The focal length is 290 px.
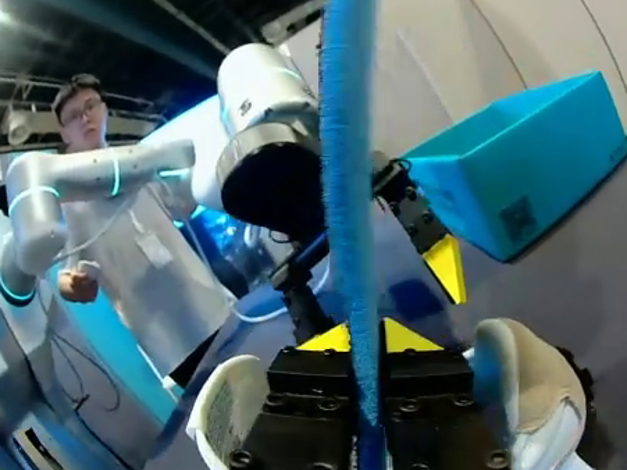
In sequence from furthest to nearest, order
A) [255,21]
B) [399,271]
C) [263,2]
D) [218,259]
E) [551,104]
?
[255,21] > [263,2] > [218,259] > [399,271] > [551,104]

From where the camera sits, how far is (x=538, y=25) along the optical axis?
3.868ft

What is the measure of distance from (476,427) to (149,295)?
0.89m

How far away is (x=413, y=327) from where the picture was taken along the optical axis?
12.32 inches

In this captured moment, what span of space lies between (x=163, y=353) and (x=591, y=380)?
0.92 metres

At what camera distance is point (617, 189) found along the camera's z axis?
212mm

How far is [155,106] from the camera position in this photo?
5220mm

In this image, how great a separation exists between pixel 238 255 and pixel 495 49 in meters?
2.48

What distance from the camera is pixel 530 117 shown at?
242 millimetres

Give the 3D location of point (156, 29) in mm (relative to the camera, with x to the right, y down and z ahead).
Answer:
(-2844, -3216, 3470)

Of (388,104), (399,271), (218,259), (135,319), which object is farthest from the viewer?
(218,259)

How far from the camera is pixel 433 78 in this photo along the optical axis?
145.5cm

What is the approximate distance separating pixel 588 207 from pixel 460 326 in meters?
0.23

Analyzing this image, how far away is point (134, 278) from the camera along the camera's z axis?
2.423 feet

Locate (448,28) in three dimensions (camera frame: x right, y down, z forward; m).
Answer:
(0.818, -1.354, 1.411)

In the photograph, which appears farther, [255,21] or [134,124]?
[134,124]

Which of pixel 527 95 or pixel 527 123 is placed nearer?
pixel 527 123

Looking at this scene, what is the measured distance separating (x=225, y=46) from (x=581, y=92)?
623.1 centimetres

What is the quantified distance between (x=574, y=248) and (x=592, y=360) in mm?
150

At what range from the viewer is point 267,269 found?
2313mm

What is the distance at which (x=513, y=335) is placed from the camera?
8.2cm

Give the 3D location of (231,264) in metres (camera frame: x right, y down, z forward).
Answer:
(-0.656, 0.240, 2.263)

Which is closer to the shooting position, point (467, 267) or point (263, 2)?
point (467, 267)
